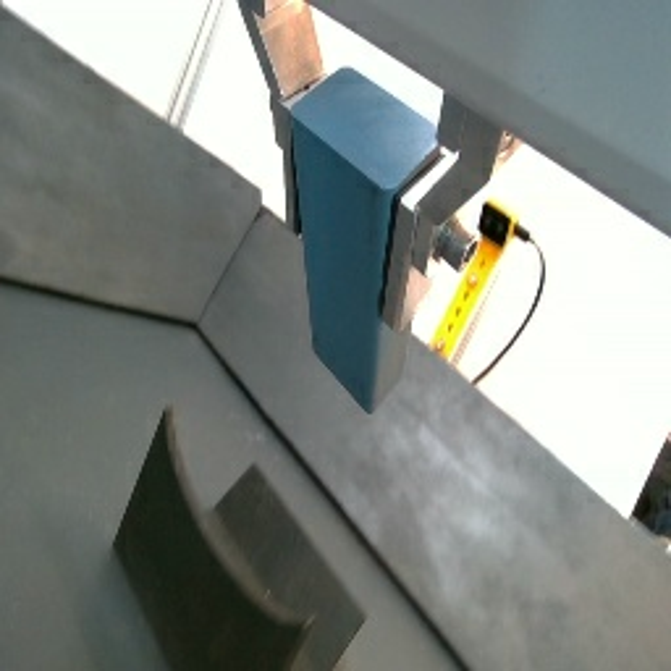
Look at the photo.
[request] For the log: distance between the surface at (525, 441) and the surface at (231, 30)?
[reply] 92.7 cm
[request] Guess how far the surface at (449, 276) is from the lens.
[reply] 63.4 cm
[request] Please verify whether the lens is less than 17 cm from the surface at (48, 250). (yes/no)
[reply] no
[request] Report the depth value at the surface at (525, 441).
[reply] 45.1 cm
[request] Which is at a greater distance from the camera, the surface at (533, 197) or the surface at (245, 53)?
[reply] the surface at (245, 53)
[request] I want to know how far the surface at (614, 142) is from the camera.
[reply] 6.1 cm
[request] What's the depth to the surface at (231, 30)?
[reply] 96.3 cm
